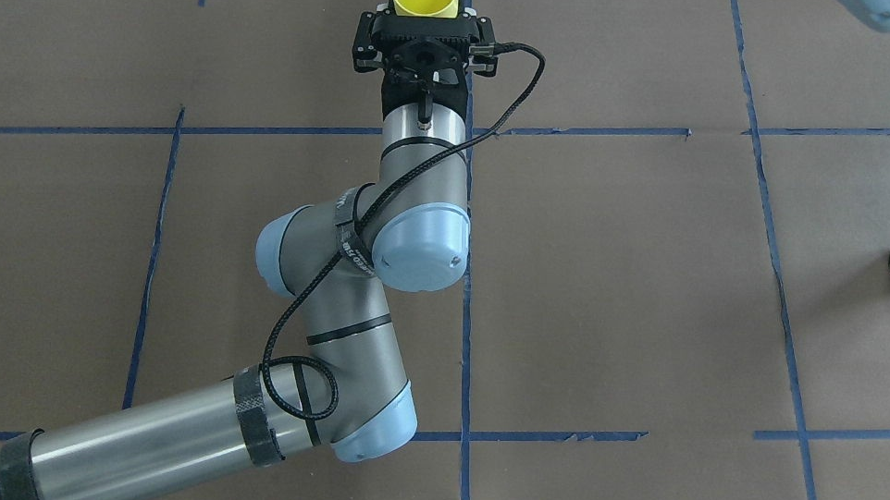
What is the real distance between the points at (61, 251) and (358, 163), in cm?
39.1
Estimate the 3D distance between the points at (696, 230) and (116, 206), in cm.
76.6
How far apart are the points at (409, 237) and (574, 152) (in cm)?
44.7
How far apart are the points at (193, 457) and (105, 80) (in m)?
0.651
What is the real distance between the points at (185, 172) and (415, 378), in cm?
41.5
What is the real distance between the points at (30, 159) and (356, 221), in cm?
62.3
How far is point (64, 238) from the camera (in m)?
0.832
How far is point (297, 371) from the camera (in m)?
0.538
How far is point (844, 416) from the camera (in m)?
0.767
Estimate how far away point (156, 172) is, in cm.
86.7
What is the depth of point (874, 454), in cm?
75.8
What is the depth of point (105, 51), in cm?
93.6
